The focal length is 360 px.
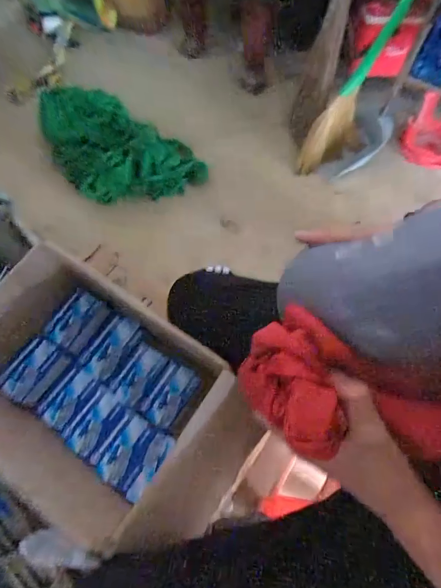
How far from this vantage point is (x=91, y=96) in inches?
41.57

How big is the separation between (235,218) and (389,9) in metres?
0.770

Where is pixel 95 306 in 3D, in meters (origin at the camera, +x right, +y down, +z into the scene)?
(-0.218, 0.021, 0.625)

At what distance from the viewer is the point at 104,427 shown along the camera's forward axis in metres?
0.580

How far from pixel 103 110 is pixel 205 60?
2.707 ft

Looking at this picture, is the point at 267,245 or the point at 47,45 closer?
the point at 267,245

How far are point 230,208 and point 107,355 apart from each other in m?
0.844

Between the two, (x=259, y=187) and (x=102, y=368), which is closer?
(x=102, y=368)

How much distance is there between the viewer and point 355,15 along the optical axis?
105.0 cm

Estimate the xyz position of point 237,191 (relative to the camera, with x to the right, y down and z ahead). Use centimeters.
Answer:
(6.0, -37.0, 129.7)

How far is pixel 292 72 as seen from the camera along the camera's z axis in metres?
1.482

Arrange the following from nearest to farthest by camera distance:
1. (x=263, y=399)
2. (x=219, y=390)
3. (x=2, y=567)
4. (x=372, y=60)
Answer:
(x=263, y=399)
(x=219, y=390)
(x=2, y=567)
(x=372, y=60)

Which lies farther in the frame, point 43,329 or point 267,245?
point 267,245

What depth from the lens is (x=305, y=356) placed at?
0.261m

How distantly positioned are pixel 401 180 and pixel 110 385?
1196 mm

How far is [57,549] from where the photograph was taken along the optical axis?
0.527 m

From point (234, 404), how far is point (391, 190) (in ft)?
3.774

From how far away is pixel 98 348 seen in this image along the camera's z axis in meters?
0.627

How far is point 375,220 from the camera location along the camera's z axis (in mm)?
1331

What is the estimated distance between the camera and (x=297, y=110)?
66.94 inches

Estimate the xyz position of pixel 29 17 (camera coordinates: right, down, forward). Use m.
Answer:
(-0.863, -1.248, 1.620)

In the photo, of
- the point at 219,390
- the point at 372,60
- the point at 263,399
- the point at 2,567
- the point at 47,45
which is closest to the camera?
the point at 263,399

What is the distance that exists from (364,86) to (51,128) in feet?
3.420
